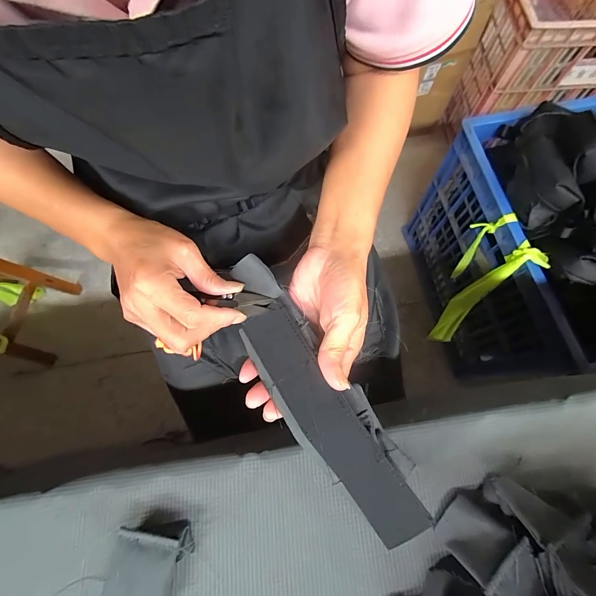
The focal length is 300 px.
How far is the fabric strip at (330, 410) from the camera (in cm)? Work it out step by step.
Endpoints: (233, 265), (410, 539)
Physical span ~ 23.3 cm
Span in the image = sqrt((410 - 233)**2 + (539 - 265)**2) = 326 px
Distance from the camera = focal length * physical span / span in the image = 300 * 23.3 / 326 = 21.4 cm
